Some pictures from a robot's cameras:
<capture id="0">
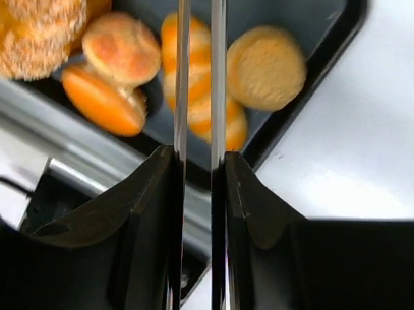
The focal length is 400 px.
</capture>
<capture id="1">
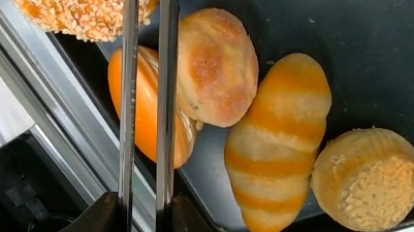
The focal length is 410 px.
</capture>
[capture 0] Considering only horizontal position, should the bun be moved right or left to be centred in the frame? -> right
